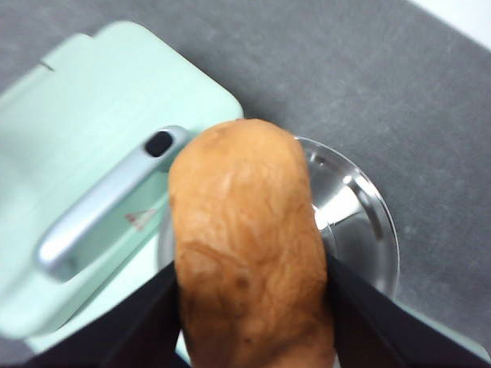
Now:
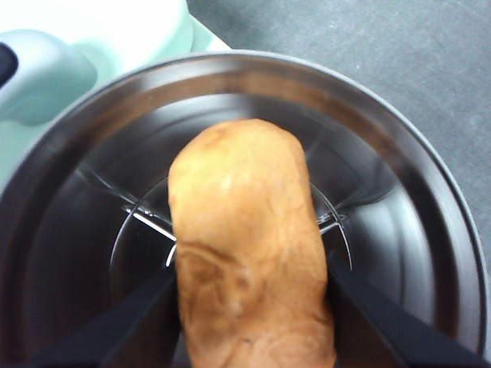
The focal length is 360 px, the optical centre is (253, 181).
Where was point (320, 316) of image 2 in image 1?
moved
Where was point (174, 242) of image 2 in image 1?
hidden
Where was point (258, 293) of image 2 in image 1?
moved
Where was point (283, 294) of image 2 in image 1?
moved
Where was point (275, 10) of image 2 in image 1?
[288, 111]
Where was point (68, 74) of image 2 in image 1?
hidden
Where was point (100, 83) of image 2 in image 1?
hidden
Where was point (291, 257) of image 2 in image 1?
moved
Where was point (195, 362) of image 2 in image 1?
moved
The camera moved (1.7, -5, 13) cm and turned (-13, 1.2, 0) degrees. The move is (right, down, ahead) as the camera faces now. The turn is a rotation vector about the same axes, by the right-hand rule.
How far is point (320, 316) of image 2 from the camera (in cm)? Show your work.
Match in image 1: it moved, so can't triangulate
Depth by eye ≈ 10.1 cm
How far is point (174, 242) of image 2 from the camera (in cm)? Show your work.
Match in image 1: hidden, so can't triangulate
Depth by eye ≈ 15.3 cm
